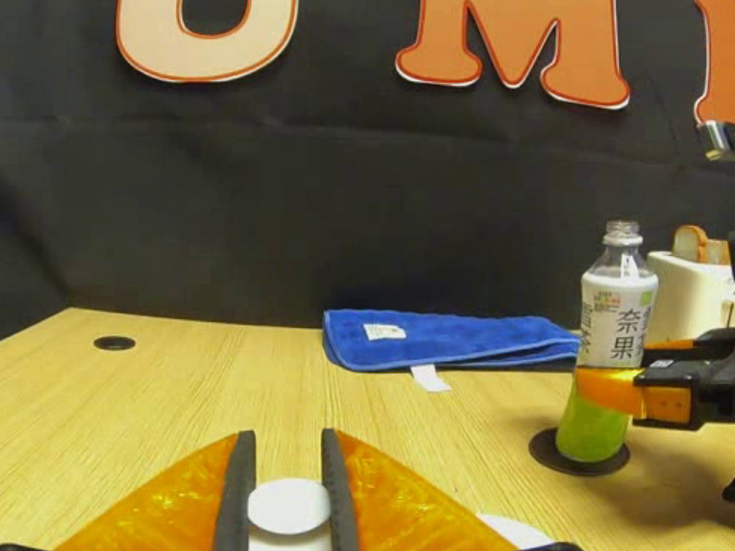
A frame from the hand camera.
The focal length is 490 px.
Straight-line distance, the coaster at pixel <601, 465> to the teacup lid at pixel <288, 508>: 36 centimetres.
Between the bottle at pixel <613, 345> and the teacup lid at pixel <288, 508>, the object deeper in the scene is the bottle.
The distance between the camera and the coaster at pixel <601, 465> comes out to 36 centimetres.
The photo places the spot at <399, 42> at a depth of 58 centimetres.
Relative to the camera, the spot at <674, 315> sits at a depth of 55 centimetres.
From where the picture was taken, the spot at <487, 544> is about 9 centimetres away.
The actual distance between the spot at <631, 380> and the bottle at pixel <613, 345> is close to 4 centimetres.
